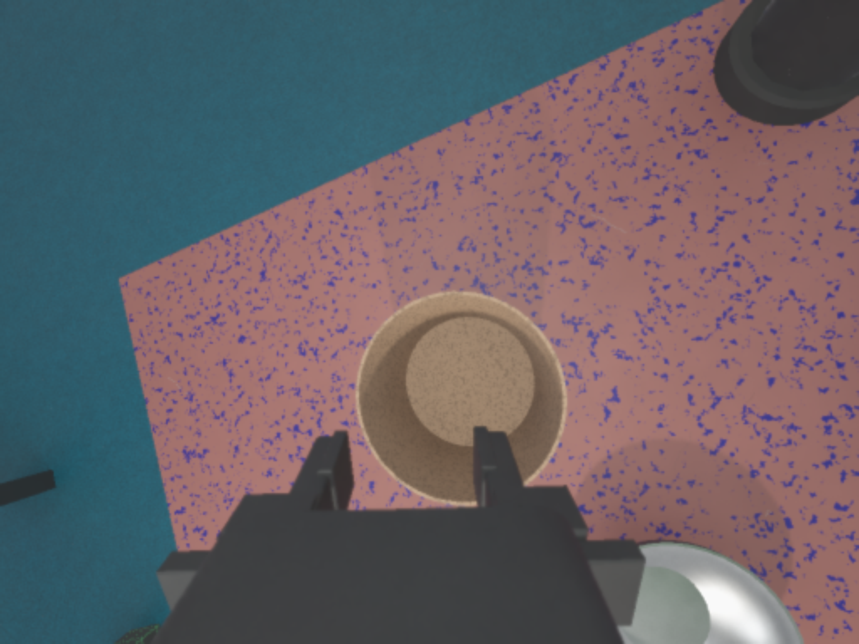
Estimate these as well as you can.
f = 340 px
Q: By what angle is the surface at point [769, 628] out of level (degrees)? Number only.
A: 48
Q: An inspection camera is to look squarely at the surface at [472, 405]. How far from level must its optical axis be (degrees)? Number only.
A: 90
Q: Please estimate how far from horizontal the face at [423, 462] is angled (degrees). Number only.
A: 85
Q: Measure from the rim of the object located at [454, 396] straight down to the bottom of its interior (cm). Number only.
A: 8
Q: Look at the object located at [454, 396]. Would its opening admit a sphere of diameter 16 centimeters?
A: No
